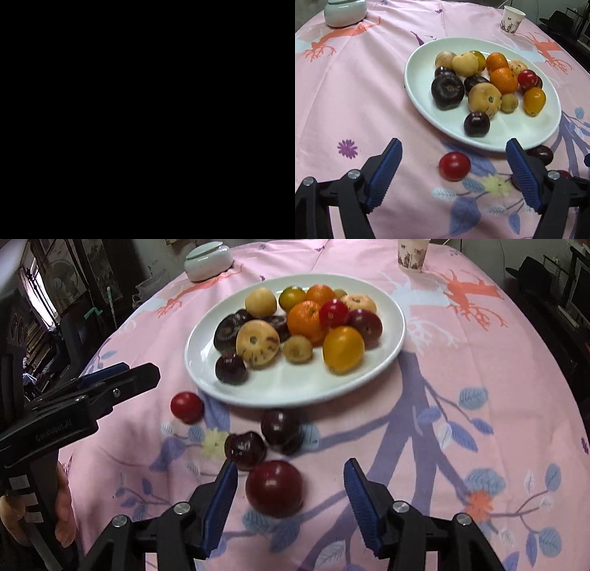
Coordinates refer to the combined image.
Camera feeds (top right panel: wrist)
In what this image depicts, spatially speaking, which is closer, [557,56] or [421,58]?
[421,58]

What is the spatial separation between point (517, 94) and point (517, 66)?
5.5cm

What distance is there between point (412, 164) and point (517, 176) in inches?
4.65

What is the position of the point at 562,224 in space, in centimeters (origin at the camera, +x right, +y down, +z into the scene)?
(4.4, 4.3, 4.5)

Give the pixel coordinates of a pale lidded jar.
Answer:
[346, 8]

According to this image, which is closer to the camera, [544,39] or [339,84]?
[339,84]

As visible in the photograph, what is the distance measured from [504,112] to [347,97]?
0.765ft

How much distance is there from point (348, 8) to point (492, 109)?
44.3 centimetres

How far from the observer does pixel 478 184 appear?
0.18 m

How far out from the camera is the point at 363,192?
0.07 meters

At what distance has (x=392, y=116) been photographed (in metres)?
0.22

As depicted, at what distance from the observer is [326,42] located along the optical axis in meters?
0.32

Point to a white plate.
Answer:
(422,96)

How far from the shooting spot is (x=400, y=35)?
0.36m

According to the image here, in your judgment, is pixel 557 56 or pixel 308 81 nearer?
pixel 308 81

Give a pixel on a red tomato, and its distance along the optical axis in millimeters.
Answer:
[455, 165], 165 millimeters

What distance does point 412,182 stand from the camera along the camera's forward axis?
0.17 meters

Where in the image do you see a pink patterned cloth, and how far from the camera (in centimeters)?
[341, 91], 23.3 centimeters

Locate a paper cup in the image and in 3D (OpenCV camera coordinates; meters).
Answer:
(513, 20), at (0.208, -0.289, 0.421)

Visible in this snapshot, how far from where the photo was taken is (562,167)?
0.653ft

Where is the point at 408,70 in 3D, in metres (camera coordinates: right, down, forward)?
(-0.049, -0.067, 0.231)

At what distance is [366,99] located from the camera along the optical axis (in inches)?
9.15

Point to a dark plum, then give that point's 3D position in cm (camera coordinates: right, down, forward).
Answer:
[476,123], at (3.9, 0.5, 19.7)
